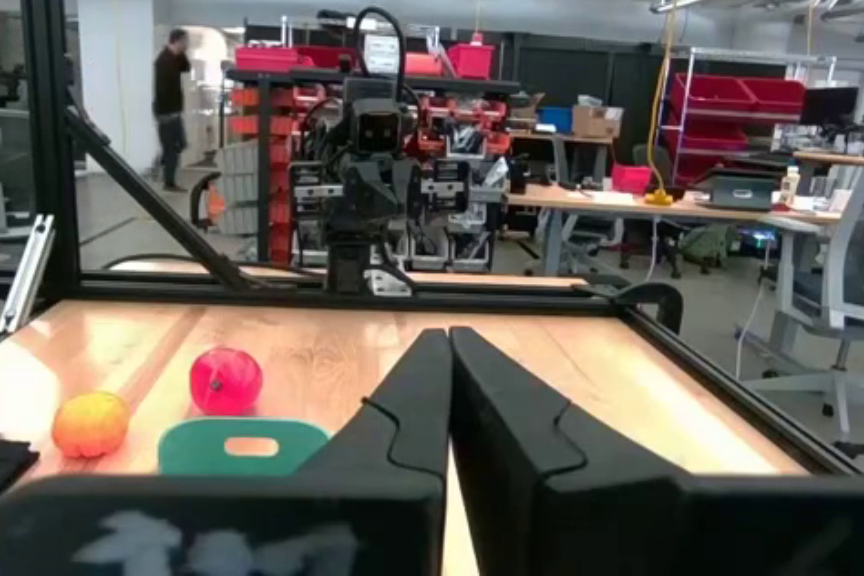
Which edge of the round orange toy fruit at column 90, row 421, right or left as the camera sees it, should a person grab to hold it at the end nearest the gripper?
Right.
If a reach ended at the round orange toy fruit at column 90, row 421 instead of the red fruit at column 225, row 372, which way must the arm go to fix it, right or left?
Right.
